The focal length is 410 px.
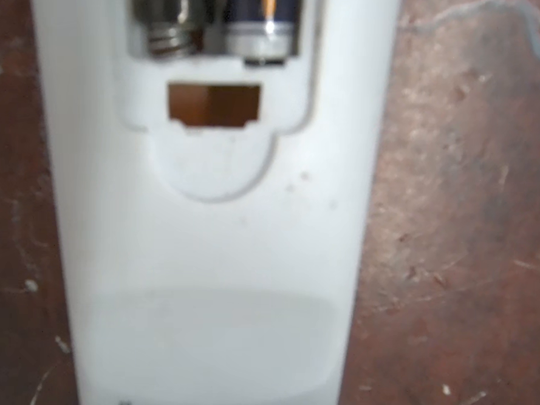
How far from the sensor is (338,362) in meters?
0.070

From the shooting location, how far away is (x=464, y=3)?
72 mm

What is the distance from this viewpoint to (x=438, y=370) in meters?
0.097

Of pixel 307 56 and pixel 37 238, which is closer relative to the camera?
pixel 307 56

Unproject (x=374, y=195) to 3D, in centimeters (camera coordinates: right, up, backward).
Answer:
(1.9, 0.1, -8.1)

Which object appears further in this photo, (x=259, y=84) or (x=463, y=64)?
(x=463, y=64)

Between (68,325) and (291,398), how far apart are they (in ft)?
0.160

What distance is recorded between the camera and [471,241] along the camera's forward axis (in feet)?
0.286

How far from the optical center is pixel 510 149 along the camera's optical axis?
82 millimetres

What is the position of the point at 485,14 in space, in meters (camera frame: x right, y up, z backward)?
(0.034, 0.029, -0.073)

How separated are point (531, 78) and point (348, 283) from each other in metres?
0.047

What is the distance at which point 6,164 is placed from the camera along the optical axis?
7.0 centimetres

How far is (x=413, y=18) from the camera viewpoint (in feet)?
0.235

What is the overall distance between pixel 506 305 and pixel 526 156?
3.0 cm

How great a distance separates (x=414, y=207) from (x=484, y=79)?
0.93 inches

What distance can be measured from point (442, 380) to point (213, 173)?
0.245ft

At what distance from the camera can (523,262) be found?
90mm

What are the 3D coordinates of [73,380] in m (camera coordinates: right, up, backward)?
(-0.045, -0.038, -0.087)

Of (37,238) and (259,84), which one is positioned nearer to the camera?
(259,84)

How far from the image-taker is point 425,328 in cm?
9.3

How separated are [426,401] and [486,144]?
0.183ft
